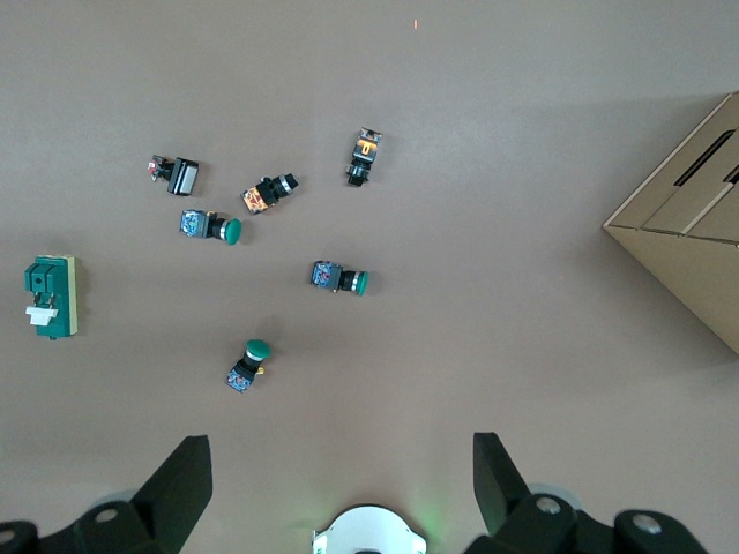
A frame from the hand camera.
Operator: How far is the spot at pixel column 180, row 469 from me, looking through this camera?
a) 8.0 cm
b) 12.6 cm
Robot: b
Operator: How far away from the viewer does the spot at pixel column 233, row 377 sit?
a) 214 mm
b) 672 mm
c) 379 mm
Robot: b
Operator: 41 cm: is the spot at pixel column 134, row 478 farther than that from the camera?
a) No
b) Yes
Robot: b
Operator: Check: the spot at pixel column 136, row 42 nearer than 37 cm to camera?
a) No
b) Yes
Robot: a
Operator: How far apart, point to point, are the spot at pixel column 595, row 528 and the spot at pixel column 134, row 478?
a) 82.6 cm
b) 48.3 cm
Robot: a
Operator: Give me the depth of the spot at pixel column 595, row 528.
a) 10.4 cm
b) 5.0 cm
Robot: a
